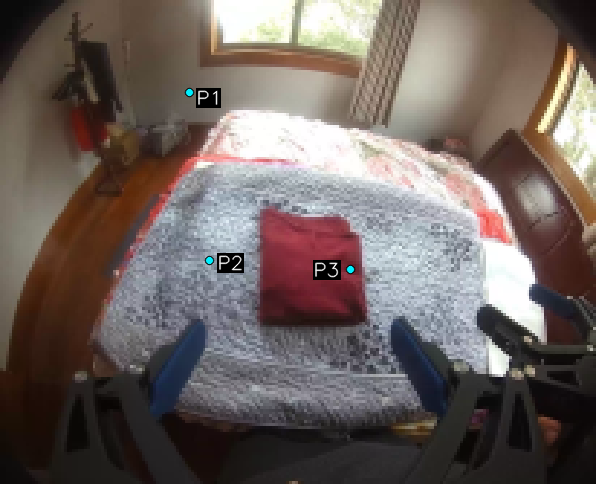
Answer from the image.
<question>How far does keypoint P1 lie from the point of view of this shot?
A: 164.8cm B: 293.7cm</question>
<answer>A</answer>
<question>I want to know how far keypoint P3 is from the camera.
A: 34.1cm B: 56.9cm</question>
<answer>B</answer>
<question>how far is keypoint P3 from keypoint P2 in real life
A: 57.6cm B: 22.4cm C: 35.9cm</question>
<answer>C</answer>
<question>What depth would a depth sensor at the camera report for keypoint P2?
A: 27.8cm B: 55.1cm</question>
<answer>B</answer>
